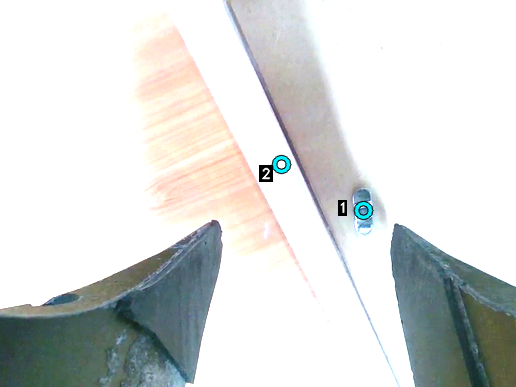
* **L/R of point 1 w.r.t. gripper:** right
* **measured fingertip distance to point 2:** 2.9 cm
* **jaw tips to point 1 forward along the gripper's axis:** 1.2 cm
